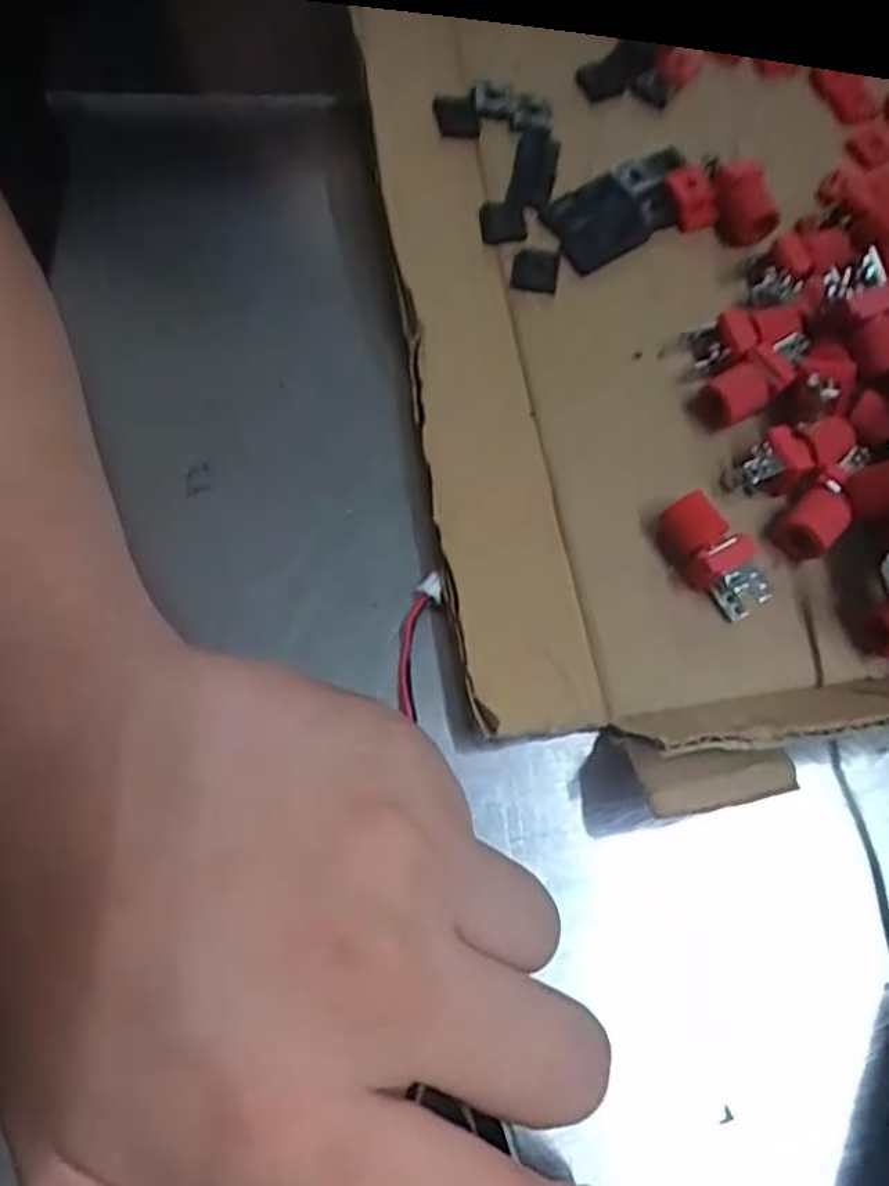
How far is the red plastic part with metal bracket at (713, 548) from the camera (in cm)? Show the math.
Edge pixels: (662, 510), (761, 605)
Actual size ≈ 3.6 cm
Size in the image = √((761 − 662)² + (605 − 510)²) = 137 px
Focal length ≈ 800 px
Distance from the camera = focal length × actual size / size in the image = 800 × 3.6 / 137 = 21.0 cm
